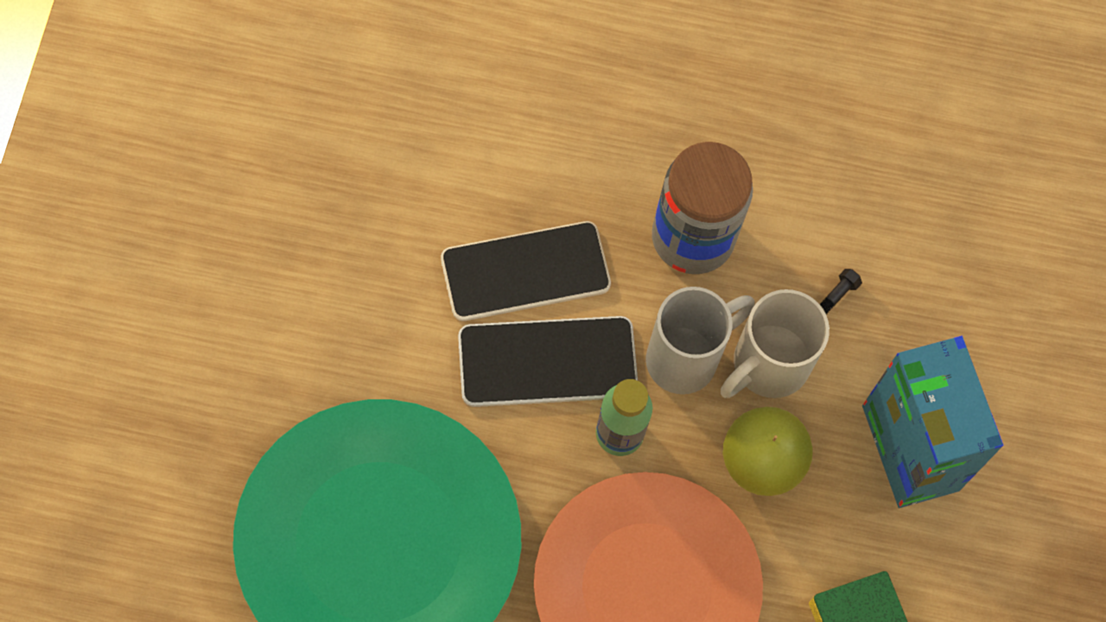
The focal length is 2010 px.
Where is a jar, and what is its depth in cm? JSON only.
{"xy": [702, 207], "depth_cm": 176.1}
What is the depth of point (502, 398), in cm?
183.1
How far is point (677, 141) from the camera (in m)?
1.935
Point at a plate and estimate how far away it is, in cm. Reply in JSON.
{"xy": [377, 521], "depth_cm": 179.1}
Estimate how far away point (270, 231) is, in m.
1.883
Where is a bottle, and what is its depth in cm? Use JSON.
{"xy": [624, 418], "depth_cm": 173.9}
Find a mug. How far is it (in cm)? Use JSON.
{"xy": [781, 339], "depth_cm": 186.8}
